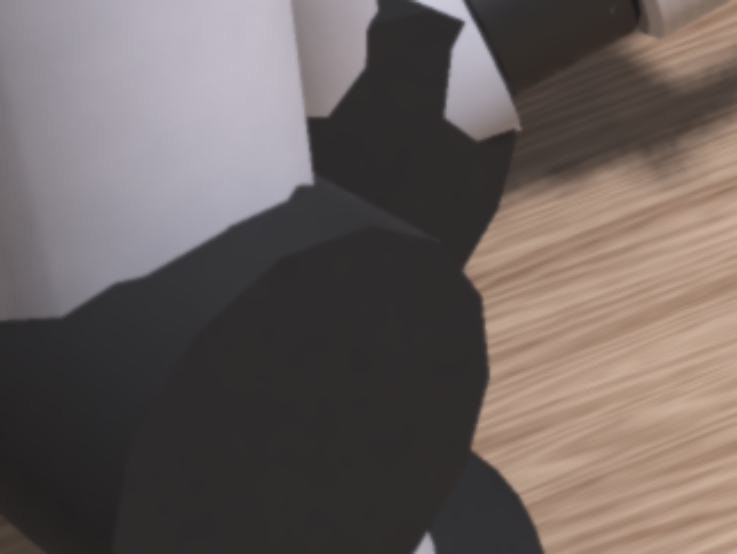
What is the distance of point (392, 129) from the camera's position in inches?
21.48

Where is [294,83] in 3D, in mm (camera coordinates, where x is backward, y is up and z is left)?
(-389, 41, 16)

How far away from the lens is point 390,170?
55.2 cm

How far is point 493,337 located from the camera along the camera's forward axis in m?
0.615

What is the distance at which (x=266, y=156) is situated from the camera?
0.379 m

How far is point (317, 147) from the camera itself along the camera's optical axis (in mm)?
527

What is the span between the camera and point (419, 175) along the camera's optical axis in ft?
1.846

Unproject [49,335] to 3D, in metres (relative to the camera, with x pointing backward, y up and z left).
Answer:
(-0.380, -0.012, 0.067)

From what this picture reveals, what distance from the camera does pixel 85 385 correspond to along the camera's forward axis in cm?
37.0

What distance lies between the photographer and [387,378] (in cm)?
40.5

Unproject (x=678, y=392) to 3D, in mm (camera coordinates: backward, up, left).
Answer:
(-576, -37, -100)

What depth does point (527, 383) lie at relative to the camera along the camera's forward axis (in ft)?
1.956

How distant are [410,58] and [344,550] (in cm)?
17.7
